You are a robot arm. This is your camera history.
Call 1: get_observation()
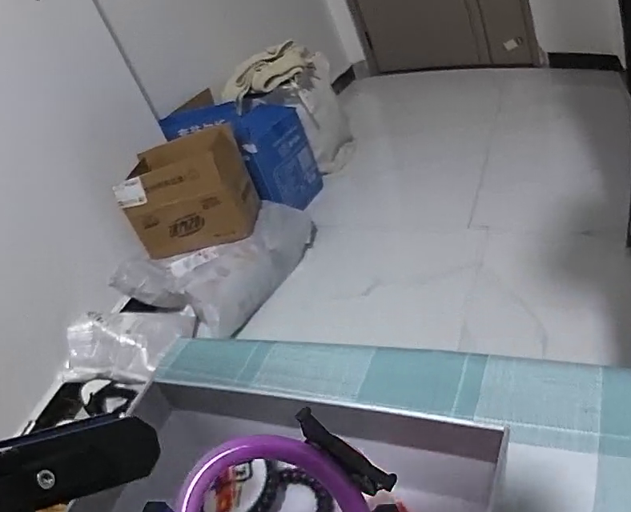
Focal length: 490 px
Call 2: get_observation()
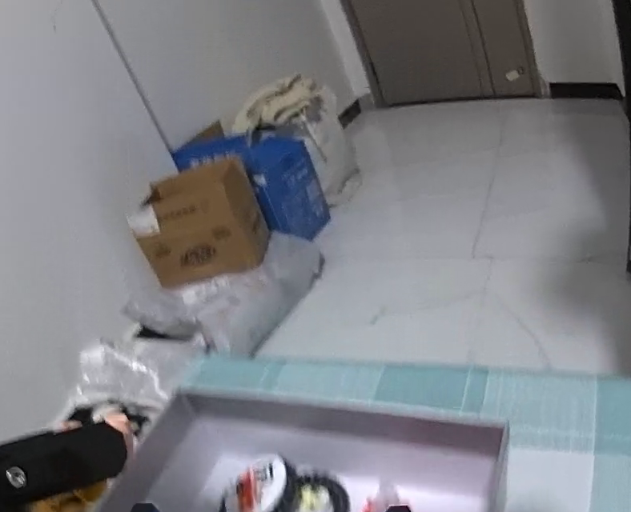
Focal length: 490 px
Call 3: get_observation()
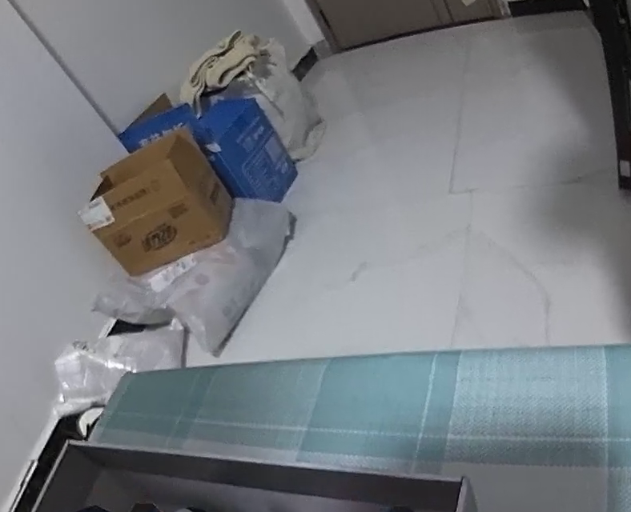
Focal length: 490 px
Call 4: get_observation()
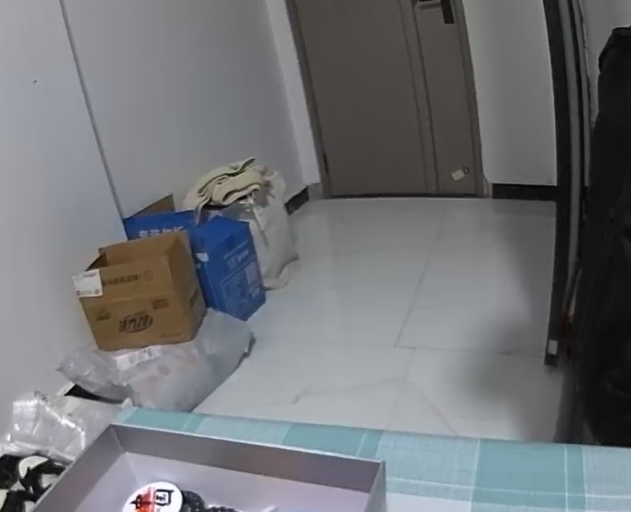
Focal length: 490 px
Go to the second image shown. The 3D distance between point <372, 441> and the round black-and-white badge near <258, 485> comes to 3 in.
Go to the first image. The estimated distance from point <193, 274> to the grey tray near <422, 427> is 36 in.
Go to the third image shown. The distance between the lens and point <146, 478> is 8 in.
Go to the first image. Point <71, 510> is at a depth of 7 in.
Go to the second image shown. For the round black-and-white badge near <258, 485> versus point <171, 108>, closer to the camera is the round black-and-white badge near <258, 485>.
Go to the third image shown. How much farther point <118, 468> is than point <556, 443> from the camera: 1 in.
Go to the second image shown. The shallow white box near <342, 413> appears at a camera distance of 9 in.
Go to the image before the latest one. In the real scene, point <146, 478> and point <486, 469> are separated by 6 in, point to point.
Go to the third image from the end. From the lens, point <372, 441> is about 9 in away.
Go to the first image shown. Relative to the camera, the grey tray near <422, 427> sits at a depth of 7 in.
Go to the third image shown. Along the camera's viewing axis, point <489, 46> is 67 in out.
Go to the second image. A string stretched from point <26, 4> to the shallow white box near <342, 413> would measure 46 in.
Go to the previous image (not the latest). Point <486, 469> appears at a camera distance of 7 in.
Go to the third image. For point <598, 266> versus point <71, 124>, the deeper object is point <71, 124>.
